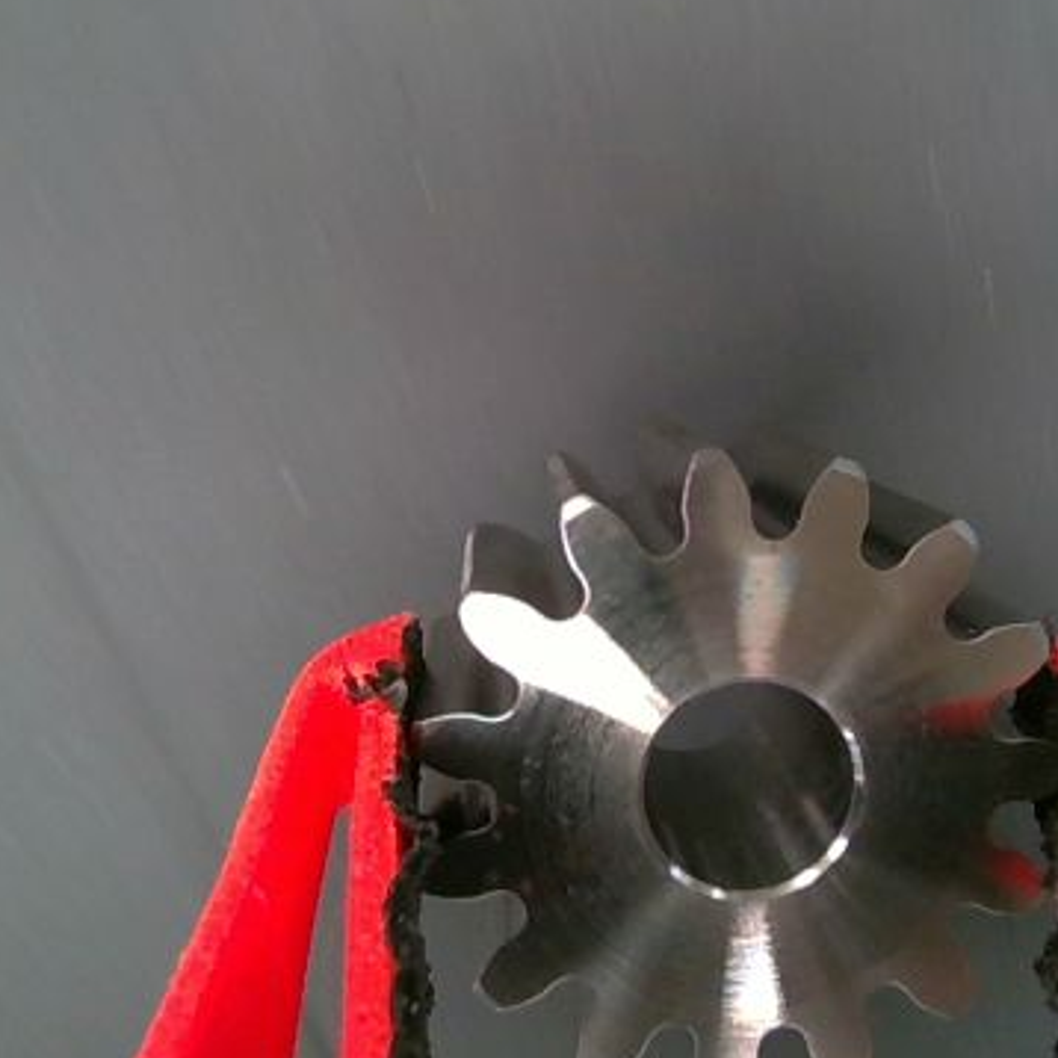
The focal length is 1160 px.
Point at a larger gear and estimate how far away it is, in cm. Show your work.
Position in the image: (746, 763)
Endpoints: (438, 768), (1056, 768)
Apparent size = 1056 - 438 = 618 px
Real size ≈ 4.4 cm
Distance from the camera = focal length * real size / apparent size = 1160 * 4.4 / 618 = 8.3 cm
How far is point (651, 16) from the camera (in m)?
0.14
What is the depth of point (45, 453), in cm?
15.2
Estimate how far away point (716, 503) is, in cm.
8.1
